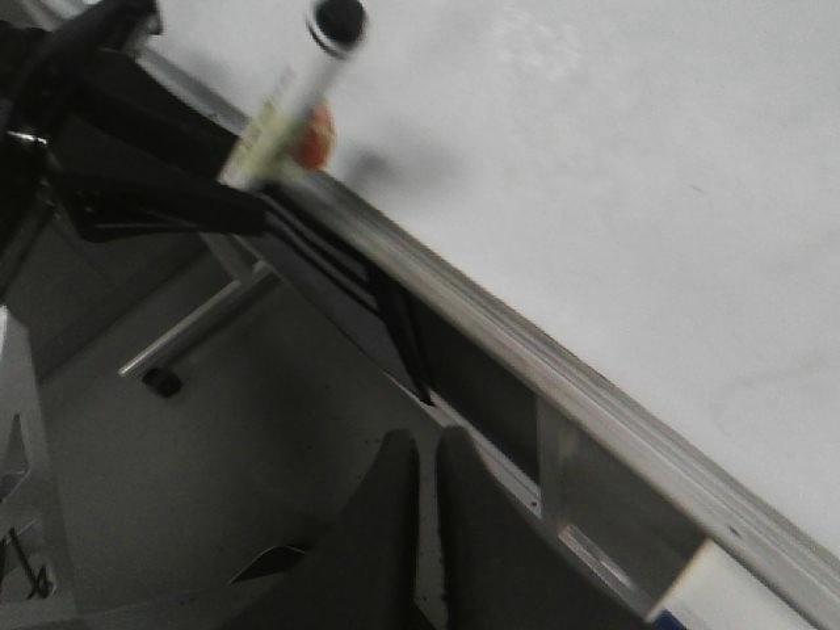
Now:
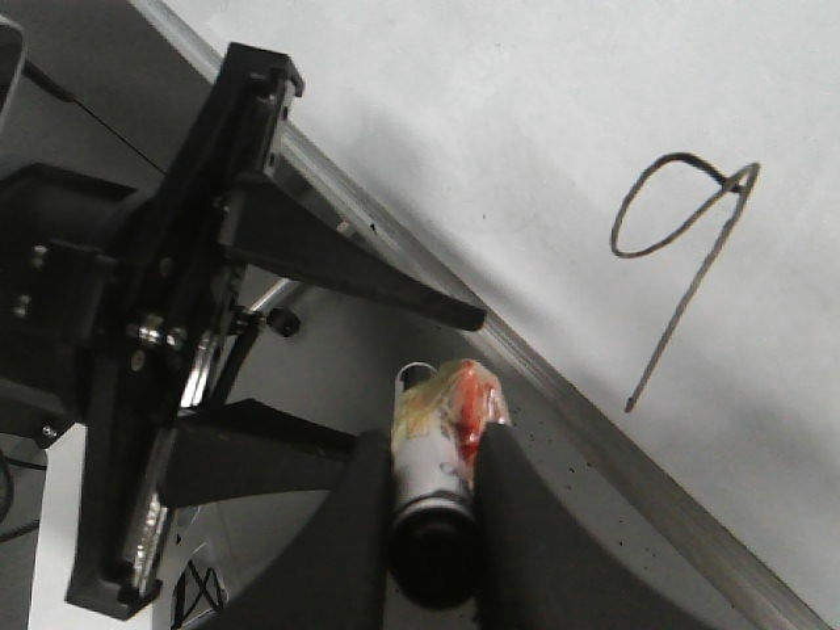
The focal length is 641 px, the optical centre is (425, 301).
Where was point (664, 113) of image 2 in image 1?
out of view
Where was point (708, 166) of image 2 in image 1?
out of view
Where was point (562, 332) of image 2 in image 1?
[365, 157]
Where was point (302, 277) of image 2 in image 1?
moved
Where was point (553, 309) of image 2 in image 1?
[358, 136]
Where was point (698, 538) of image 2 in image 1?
[473, 314]
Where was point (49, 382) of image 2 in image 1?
out of view
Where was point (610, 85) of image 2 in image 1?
out of view
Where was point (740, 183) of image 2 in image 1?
out of view
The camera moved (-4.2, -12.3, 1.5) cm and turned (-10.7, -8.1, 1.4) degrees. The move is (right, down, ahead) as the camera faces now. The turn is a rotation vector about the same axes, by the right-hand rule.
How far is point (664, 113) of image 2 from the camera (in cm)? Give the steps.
In image 1: out of view, so can't triangulate
Estimated depth: about 19.1 cm
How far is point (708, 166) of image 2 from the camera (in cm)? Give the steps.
In image 1: out of view, so can't triangulate
Estimated depth: about 18.6 cm
